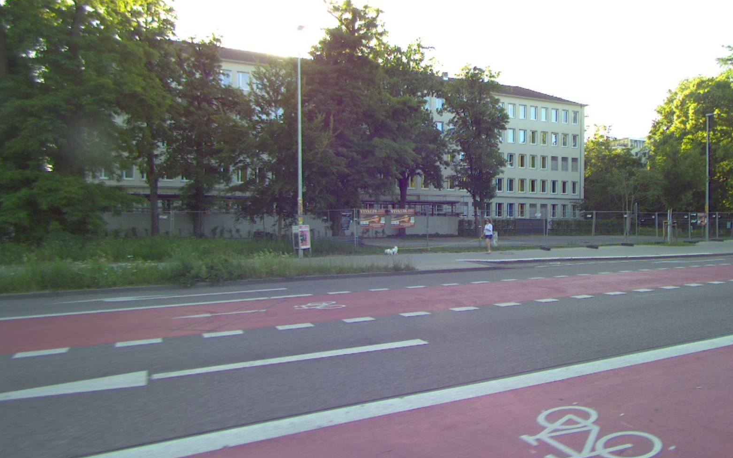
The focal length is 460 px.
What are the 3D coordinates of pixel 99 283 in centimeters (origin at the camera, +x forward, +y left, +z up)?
(1147, 631, -124)

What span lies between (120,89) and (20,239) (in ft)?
20.1

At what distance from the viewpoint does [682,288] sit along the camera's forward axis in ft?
32.2

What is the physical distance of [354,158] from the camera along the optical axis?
3062 cm

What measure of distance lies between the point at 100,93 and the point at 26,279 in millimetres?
8041

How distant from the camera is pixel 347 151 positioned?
2585 centimetres

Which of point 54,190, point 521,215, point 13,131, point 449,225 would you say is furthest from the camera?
point 521,215

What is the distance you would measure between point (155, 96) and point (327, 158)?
25.6 ft

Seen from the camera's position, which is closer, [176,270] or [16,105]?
[176,270]

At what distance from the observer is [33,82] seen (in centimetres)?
1880

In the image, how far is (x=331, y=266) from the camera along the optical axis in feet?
46.1

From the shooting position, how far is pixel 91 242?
54.2ft

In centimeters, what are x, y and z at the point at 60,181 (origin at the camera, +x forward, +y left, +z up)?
(1699, 1072, 163)

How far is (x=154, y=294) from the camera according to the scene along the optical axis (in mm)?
10149

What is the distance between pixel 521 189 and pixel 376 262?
169 feet

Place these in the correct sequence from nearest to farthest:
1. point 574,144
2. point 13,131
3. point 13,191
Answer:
point 13,191, point 13,131, point 574,144

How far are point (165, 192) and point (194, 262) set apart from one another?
29948 mm

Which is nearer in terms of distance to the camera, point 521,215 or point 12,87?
point 12,87

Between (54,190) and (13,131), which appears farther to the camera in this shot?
(13,131)

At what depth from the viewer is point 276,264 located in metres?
13.4

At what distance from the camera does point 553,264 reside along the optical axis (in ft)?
54.1

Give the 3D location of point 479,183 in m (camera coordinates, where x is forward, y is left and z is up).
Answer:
(44.69, -11.13, 4.30)

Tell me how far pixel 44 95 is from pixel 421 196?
34.4m
